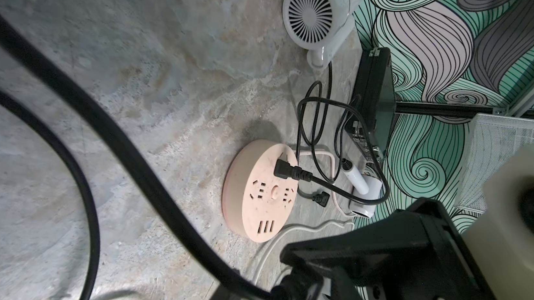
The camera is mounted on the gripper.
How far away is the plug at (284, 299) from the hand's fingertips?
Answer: 0.8 cm
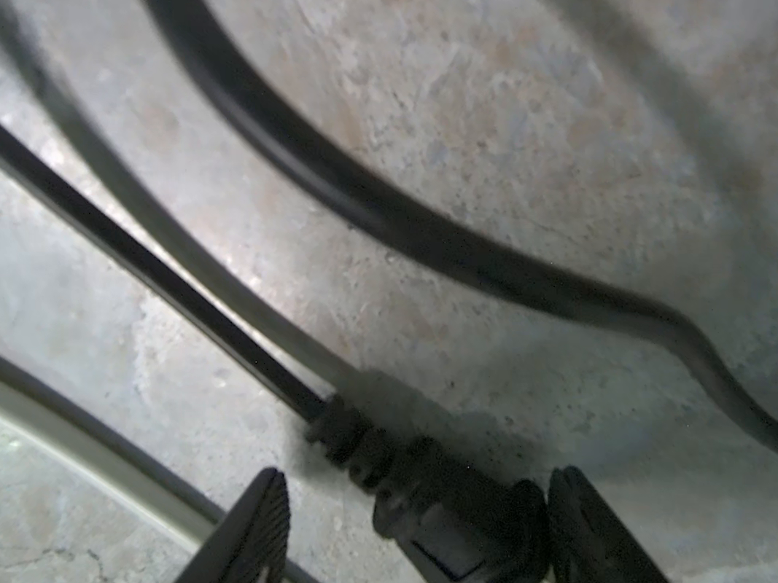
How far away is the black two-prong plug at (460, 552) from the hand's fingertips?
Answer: 1.2 cm
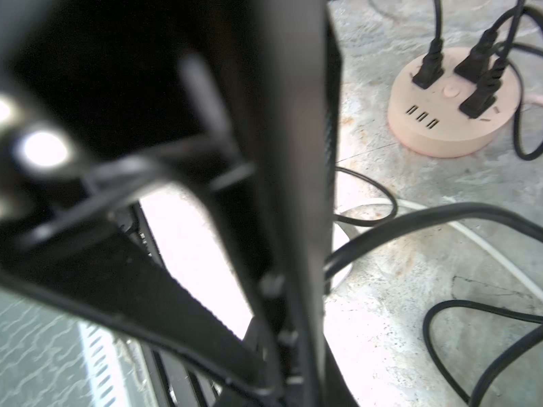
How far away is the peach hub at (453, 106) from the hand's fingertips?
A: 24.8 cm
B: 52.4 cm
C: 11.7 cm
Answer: A
